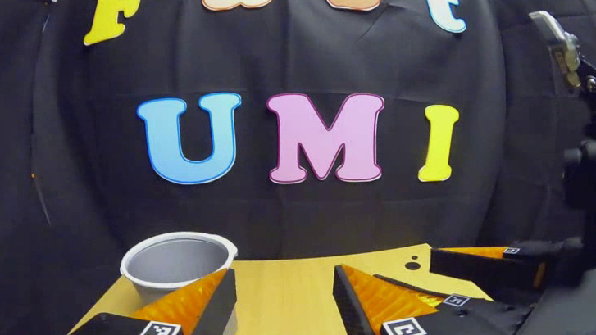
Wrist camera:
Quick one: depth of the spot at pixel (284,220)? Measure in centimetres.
The estimated depth of the spot at pixel (284,220) from the camera is 76.1 cm.
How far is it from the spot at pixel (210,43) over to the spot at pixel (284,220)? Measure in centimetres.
Taking depth into account, the spot at pixel (210,43) and the spot at pixel (284,220) are 64.2 cm apart.
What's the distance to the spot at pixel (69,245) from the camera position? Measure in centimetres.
The estimated depth of the spot at pixel (69,245) from the camera is 61.4 cm.
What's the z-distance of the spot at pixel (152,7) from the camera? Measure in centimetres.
The spot at pixel (152,7) lies at roughly 61.2 cm from the camera.
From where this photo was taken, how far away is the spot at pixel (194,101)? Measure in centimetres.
Along the camera's viewing axis, the spot at pixel (194,101) is 68.3 cm out.
